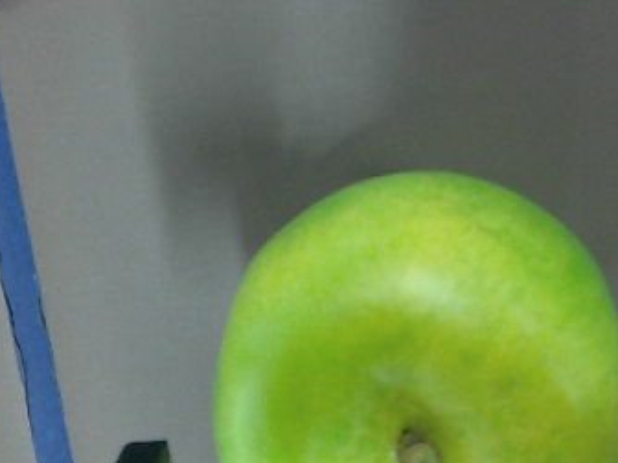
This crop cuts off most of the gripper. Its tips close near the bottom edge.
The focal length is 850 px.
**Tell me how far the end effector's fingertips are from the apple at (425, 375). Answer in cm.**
2.0 cm from the fingertips.

